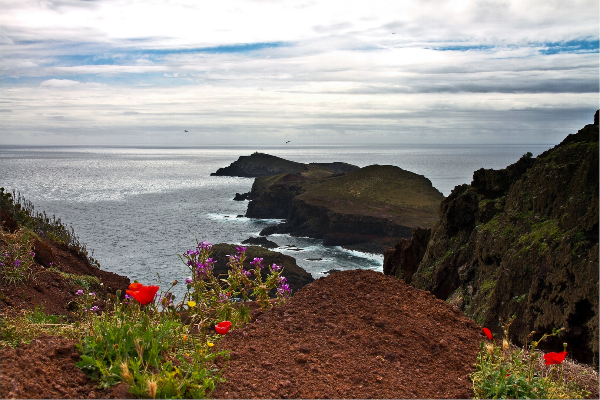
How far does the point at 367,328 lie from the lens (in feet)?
14.5

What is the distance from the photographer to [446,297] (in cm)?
874

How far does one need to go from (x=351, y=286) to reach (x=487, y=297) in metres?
3.03

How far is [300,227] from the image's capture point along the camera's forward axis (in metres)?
65.3

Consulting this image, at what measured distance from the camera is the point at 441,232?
9859 mm

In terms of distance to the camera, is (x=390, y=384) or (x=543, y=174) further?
(x=543, y=174)

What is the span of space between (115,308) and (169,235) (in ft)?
176

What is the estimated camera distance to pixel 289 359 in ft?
12.7

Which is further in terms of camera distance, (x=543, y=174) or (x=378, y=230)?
(x=378, y=230)

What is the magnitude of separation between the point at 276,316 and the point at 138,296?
1778 mm

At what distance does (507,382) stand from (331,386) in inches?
53.4

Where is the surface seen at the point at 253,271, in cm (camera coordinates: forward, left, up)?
(555, 58, -89)

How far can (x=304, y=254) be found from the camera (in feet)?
164

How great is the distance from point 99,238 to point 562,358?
54.8 metres

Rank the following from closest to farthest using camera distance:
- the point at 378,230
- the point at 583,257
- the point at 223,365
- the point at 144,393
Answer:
the point at 144,393
the point at 223,365
the point at 583,257
the point at 378,230

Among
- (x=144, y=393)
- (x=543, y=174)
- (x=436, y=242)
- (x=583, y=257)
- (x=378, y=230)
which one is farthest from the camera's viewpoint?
(x=378, y=230)

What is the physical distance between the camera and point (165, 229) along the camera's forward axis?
194 ft

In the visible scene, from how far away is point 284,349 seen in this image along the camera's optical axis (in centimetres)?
400

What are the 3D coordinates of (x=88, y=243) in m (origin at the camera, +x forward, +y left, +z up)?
(49.38, 23.39, -4.85)

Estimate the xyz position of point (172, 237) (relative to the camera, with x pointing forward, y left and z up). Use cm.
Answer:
(5331, 1526, -453)

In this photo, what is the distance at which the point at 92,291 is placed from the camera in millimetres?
7020

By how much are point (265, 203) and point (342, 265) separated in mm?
35093

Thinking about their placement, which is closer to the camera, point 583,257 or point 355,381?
point 355,381
